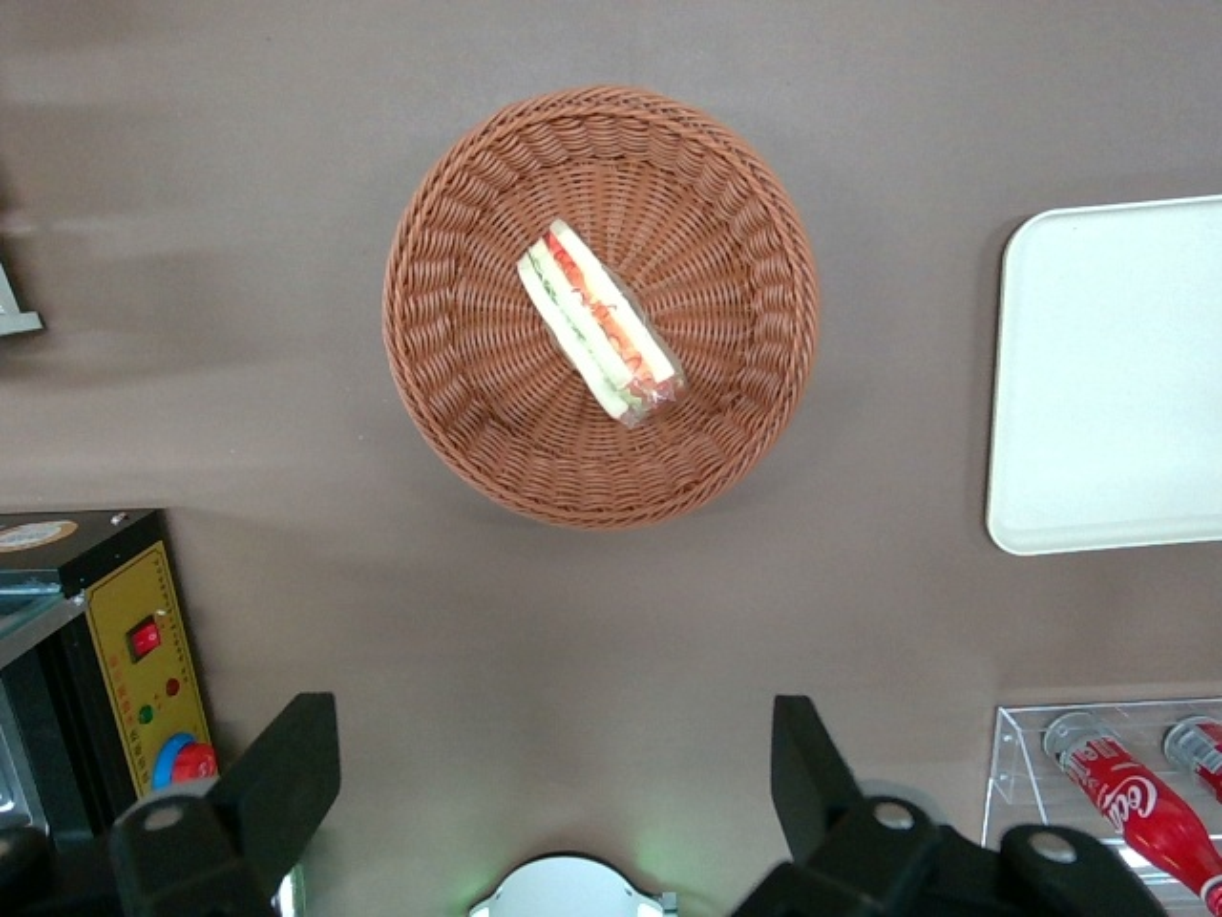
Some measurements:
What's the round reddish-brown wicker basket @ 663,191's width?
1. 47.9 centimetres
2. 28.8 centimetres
2. 28.8 centimetres
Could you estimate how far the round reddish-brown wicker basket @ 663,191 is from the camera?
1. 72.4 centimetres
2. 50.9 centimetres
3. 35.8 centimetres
2. 50.9 centimetres
